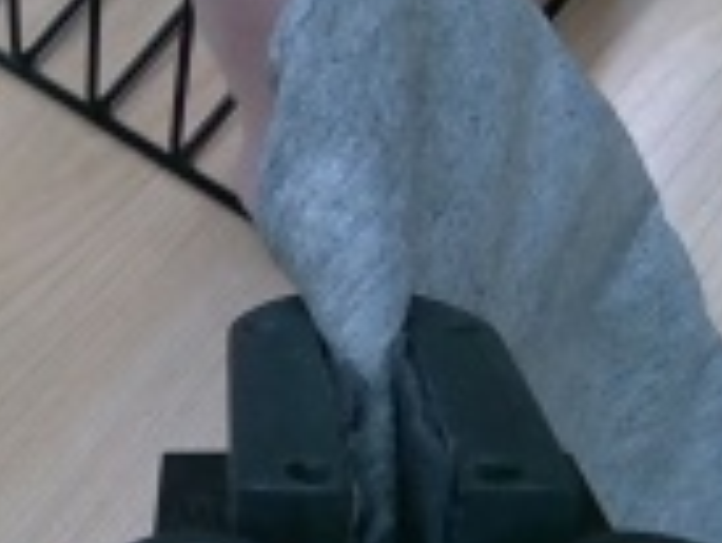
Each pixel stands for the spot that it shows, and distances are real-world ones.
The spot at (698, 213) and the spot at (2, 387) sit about 19.3 cm from each other.
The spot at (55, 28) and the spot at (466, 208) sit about 26.2 cm from each other.
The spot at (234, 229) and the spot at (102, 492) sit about 8.2 cm from each other.
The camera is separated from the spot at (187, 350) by 30.8 cm.
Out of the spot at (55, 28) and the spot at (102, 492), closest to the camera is the spot at (102, 492).
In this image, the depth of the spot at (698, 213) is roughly 31.3 cm.
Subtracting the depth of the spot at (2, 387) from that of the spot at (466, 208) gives -18.7 cm.
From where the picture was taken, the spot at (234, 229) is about 32.2 cm away.
